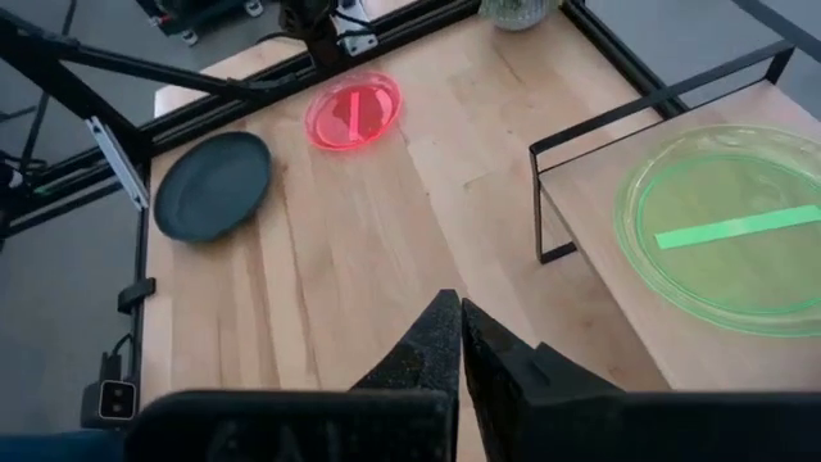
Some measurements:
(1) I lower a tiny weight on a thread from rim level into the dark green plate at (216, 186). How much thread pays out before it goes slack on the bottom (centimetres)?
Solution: 1.8 cm
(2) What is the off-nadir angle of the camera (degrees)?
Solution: 32 deg
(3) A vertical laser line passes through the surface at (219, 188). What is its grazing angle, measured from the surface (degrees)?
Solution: 89 deg
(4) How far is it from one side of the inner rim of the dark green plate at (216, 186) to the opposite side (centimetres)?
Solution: 17.5 cm
